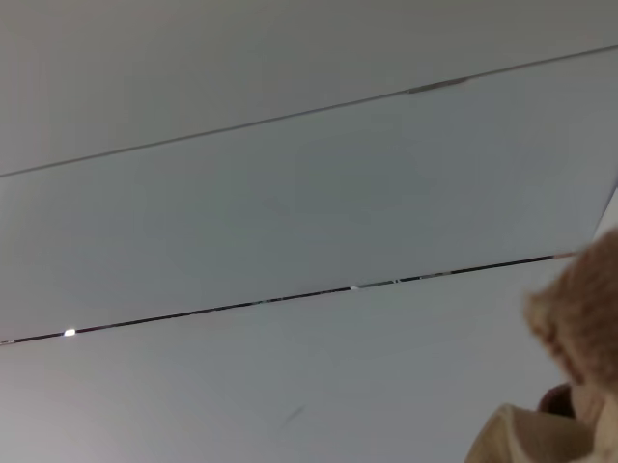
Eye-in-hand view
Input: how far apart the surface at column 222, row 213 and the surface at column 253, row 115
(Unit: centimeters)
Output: 16.8 cm
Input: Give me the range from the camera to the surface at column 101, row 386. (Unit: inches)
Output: 33.7 in
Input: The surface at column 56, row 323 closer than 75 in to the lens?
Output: yep
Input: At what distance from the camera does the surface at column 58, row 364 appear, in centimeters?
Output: 87.8 cm
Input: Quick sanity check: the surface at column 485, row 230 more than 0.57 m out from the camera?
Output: yep
